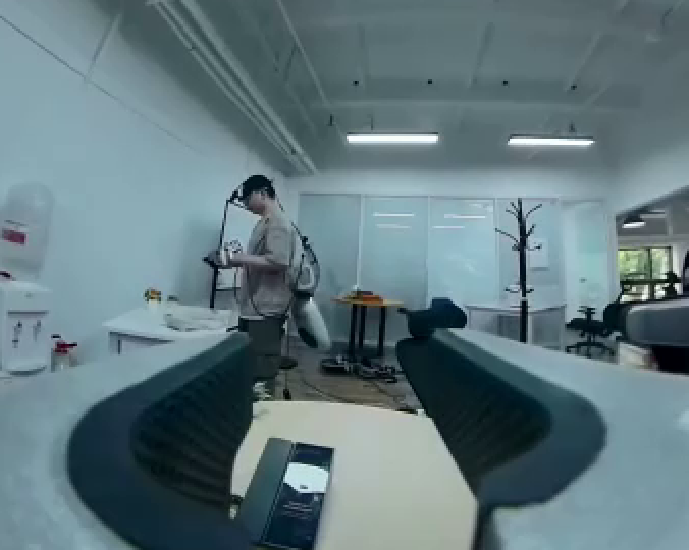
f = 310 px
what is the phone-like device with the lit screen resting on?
it's resting on a pale, light wood-coloured tabletop.
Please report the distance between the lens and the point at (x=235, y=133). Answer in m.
About 3.3 metres
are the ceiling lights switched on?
yes, the ceiling lights are on.
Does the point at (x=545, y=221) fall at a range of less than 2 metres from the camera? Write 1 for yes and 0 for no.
0
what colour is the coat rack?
black
